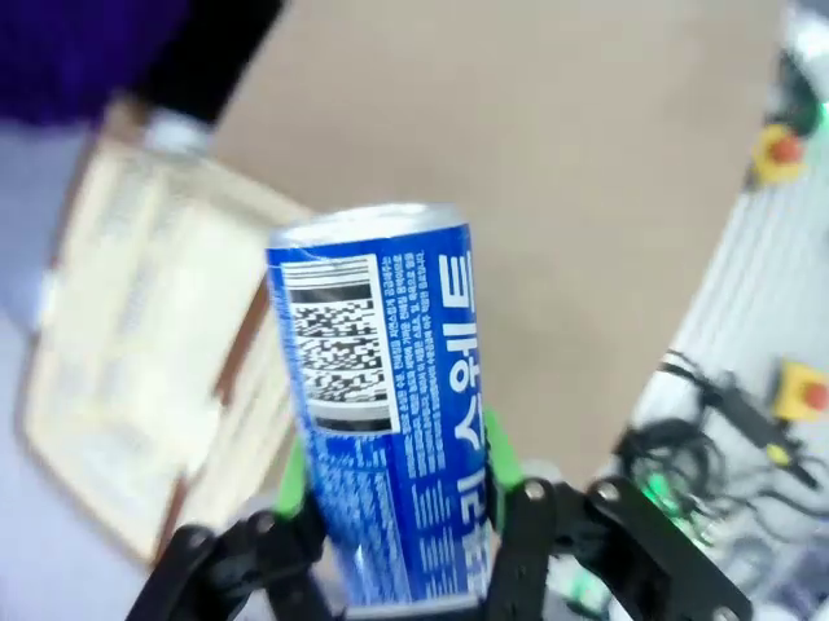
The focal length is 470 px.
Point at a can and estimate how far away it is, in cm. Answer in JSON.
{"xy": [372, 283], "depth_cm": 9.9}
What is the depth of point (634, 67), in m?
0.44
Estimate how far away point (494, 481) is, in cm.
12.4
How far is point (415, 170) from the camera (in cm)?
49.5
